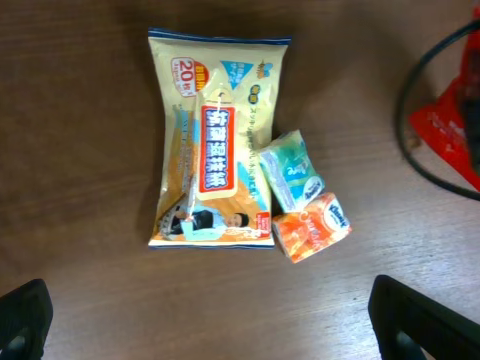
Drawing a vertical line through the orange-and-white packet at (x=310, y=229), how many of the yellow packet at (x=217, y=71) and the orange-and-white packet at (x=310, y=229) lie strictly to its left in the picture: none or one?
one
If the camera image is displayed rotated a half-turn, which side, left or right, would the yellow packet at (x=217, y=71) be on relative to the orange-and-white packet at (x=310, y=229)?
right
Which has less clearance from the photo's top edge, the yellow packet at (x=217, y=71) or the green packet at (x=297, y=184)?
the yellow packet
